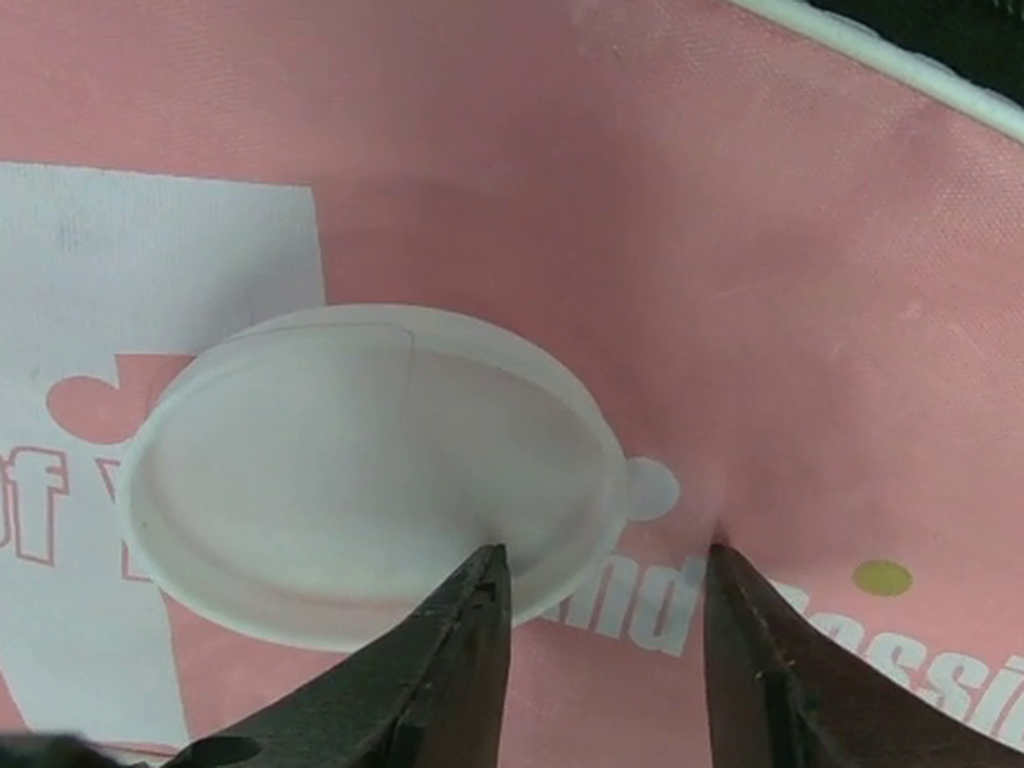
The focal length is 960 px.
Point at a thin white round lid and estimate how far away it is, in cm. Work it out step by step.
Pixel: (372, 441)
Opposite edges: (124, 517), (609, 429)
Size in pixels = √((609 − 124)² + (517 − 429)²) = 493 px
Physical size ≈ 6.7 cm
Distance = focal length × physical size / size in pixels = 960 × 6.7 / 493 = 13.0 cm
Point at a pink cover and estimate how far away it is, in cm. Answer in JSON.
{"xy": [952, 377], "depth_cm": 11.9}
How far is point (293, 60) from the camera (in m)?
0.101
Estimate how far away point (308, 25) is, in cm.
9.8
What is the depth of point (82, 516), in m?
0.136
